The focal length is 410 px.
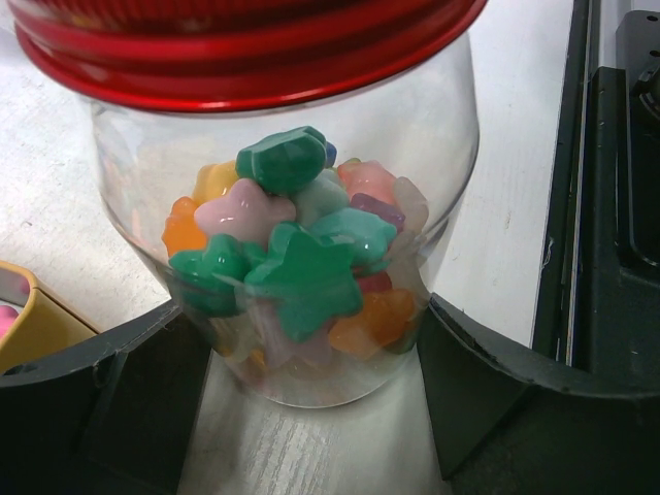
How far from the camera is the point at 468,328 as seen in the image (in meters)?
0.102

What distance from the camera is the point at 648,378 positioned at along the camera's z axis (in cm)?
13.6

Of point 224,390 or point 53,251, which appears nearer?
point 224,390

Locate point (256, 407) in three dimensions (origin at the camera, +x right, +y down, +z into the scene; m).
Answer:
(-0.024, 0.053, 0.137)

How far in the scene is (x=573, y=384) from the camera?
66mm

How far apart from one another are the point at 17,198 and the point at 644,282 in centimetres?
28.1

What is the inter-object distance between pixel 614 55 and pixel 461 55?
0.093 m

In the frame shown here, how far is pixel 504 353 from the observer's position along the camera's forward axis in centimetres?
8.6

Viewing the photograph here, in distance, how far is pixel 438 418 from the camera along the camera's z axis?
0.374ft

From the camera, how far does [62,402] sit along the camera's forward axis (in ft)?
0.210

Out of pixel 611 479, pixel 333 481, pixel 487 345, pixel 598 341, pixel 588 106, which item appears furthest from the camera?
pixel 588 106

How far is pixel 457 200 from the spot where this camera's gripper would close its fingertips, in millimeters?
82

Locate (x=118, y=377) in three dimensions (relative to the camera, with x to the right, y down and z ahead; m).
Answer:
(-0.042, 0.025, 0.080)

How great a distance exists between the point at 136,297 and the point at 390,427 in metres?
0.109

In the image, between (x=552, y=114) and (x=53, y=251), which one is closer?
(x=53, y=251)

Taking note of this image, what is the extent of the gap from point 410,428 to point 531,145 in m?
0.148

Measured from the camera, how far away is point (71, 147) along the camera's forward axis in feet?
0.703

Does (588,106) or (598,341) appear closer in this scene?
(598,341)

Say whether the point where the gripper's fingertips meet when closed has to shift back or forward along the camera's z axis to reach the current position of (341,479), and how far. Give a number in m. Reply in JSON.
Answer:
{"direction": "back", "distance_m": 0.025}

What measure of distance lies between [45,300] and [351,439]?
0.099m

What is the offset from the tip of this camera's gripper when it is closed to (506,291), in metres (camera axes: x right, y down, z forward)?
(0.074, -0.002, 0.007)

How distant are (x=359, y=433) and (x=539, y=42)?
0.824ft

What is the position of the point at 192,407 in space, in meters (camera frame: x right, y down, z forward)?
(-0.042, 0.048, 0.124)

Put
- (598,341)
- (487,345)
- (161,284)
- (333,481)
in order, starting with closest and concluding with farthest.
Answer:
(487,345), (333,481), (598,341), (161,284)

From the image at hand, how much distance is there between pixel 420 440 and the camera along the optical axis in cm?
12.9

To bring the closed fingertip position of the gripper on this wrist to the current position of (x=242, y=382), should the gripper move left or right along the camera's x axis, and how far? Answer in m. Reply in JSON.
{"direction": "left", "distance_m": 0.024}

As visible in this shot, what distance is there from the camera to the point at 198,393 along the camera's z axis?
0.422 ft
